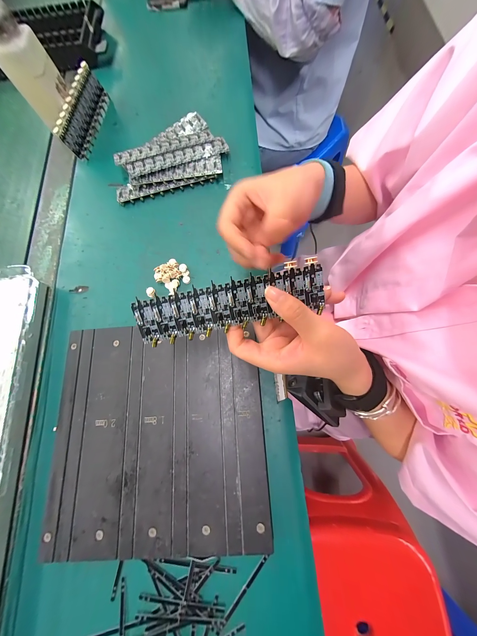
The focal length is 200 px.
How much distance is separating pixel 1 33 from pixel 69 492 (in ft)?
1.763

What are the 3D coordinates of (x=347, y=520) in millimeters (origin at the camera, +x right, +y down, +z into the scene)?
(225, 416, 421)

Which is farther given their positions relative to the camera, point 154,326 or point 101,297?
point 101,297

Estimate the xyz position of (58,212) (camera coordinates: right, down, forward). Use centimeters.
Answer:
(-27.8, -16.3, 31.6)

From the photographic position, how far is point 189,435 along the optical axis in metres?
0.219

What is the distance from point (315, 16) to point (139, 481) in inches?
29.45

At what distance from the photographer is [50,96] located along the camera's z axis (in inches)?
11.58

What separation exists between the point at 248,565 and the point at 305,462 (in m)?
0.844

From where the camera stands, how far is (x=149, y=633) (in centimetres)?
18.9

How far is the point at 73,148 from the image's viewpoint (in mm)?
320

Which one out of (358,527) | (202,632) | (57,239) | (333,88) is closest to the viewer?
(202,632)

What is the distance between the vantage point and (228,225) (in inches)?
6.81

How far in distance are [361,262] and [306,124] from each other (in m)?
0.580

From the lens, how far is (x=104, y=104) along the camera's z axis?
0.361 m

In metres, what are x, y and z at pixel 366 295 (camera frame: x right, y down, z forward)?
(0.148, -0.026, 0.237)

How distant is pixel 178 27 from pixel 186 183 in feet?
1.286

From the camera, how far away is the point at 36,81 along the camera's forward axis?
0.280 m

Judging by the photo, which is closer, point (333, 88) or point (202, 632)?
point (202, 632)

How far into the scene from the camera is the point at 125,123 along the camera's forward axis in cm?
36.5

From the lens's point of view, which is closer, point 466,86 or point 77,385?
point 466,86

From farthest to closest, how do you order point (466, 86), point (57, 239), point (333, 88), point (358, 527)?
1. point (333, 88)
2. point (358, 527)
3. point (57, 239)
4. point (466, 86)

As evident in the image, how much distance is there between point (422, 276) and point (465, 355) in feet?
0.238

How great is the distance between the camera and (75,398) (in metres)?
0.238
